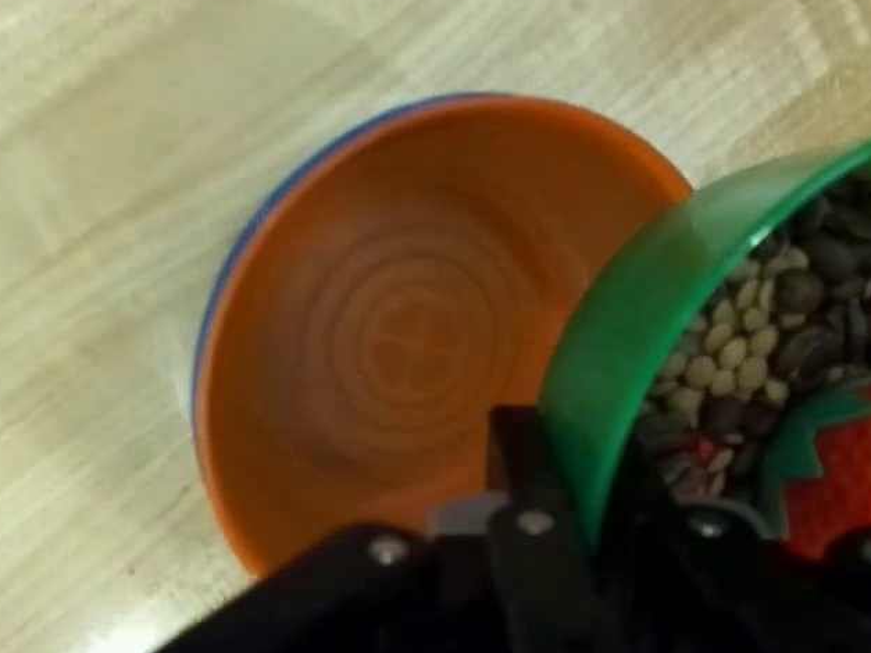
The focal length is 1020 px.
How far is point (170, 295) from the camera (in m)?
0.236
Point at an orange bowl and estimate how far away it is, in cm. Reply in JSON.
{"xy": [418, 253], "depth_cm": 24.7}
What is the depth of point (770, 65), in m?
0.271
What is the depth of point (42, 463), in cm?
23.7
